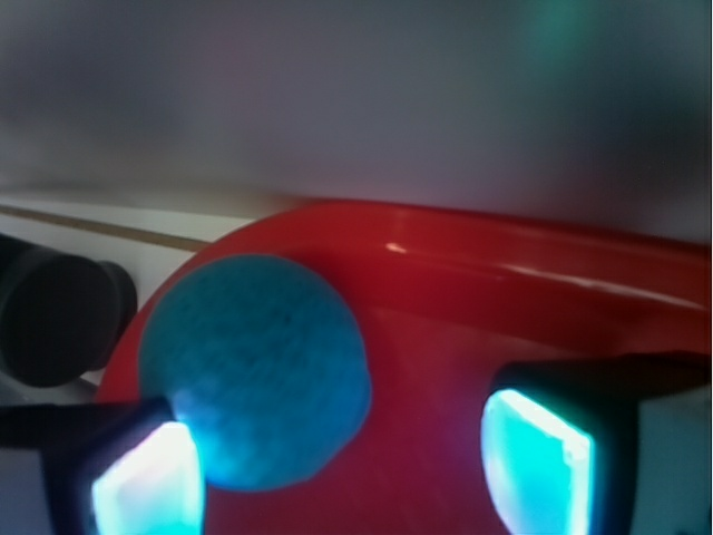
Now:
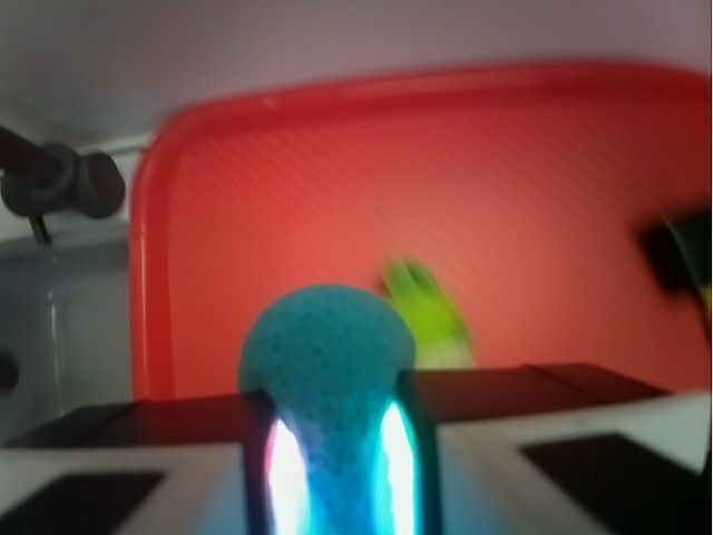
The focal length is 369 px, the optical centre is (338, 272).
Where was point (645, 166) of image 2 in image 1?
out of view
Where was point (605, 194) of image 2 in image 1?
out of view
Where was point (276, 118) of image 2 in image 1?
[466, 293]
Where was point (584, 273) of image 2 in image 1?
out of view
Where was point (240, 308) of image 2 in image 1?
out of view
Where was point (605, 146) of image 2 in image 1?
out of view
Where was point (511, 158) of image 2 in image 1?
out of view
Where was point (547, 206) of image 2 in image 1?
out of view
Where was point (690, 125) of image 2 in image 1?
out of view
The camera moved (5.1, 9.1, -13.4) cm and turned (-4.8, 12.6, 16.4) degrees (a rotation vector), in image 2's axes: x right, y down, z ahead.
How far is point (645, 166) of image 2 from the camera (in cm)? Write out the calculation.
Match in image 1: out of view, so can't triangulate
Depth ≈ 20.8 cm
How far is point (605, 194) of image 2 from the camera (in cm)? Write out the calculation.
Match in image 1: out of view, so can't triangulate
Depth ≈ 20.9 cm
